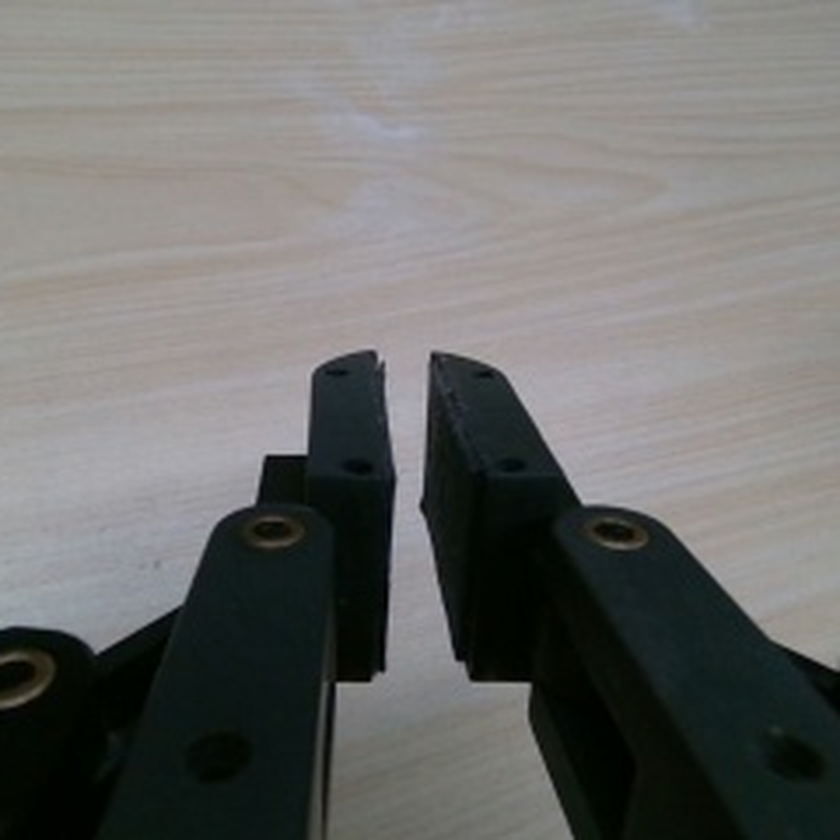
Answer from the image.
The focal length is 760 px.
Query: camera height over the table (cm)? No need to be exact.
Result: The camera is at 14 centimetres.
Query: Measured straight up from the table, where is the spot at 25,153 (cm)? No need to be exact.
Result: It's 0 centimetres up.
